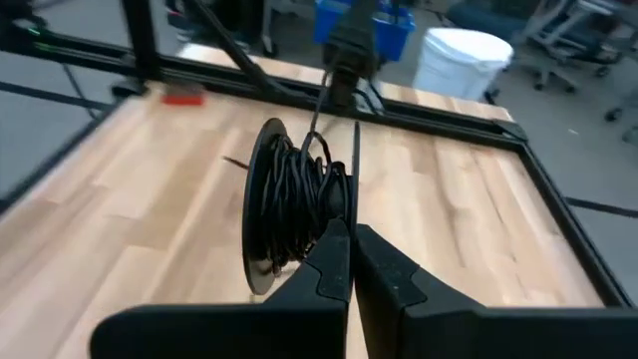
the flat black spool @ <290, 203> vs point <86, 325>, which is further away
point <86, 325>

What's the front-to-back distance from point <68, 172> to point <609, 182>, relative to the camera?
roughly 62.7 inches

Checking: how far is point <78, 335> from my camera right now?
roughly 11.1 inches

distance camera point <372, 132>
roughly 23.3 inches

